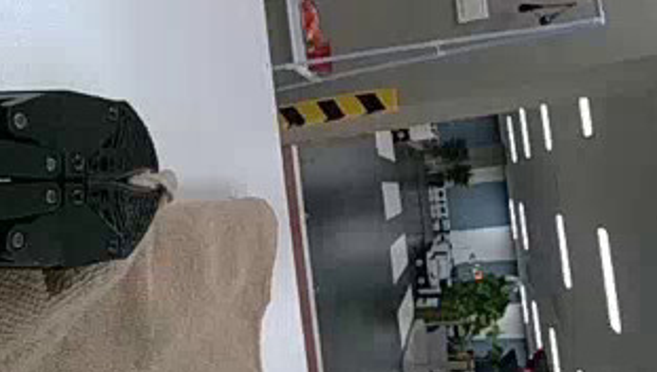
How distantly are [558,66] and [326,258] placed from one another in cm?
221.4

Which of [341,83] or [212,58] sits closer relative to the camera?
[212,58]

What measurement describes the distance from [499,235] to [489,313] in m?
2.17

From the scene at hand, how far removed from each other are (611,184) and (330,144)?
3.34 m

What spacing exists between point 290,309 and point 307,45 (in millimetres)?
1543

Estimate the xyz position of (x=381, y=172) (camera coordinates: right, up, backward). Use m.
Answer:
(0.754, 0.200, -6.665)

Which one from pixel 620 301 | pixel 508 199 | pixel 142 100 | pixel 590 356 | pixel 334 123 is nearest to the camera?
pixel 142 100

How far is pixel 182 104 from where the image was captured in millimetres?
359

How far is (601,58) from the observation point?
1.80 m

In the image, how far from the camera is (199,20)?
15.69 inches

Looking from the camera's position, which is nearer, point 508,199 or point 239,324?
point 239,324

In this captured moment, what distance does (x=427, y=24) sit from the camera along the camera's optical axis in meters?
1.98

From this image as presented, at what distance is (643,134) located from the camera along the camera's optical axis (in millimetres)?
4214

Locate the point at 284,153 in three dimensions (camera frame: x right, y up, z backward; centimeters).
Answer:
(-28.7, 21.0, -292.5)

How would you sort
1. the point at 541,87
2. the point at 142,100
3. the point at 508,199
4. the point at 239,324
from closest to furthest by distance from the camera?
the point at 142,100
the point at 239,324
the point at 541,87
the point at 508,199

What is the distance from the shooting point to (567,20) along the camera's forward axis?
1829 millimetres

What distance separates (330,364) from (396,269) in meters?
3.58

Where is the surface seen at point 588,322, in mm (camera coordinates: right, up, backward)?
(3821, -2009, -6876)

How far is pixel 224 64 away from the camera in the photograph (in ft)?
1.43

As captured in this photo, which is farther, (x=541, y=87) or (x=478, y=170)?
(x=478, y=170)

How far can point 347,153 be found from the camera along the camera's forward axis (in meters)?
4.73

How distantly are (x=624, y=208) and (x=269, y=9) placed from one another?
14.744 ft

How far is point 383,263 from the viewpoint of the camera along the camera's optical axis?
5977 millimetres
